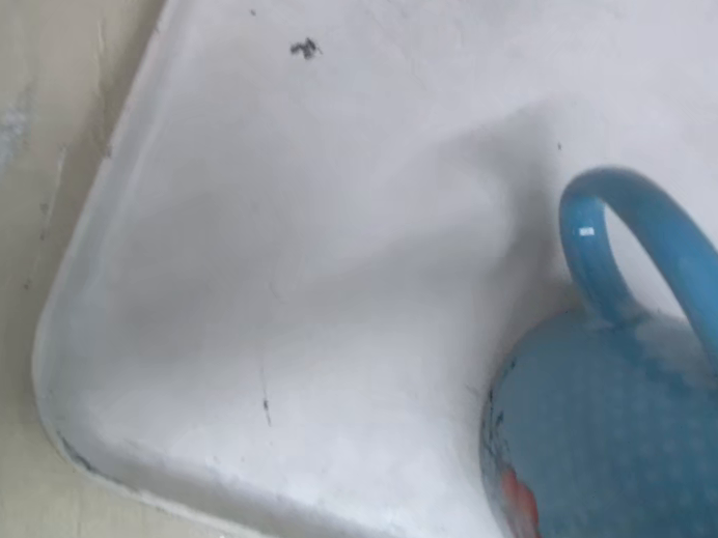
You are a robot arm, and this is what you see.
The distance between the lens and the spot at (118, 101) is 20.8 centimeters.
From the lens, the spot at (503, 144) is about 22.1 centimeters away.
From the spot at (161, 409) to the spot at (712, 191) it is 18.6 centimeters.
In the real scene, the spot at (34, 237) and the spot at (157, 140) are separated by 4.4 centimeters, point to point.
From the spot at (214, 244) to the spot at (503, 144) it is 9.5 centimeters.
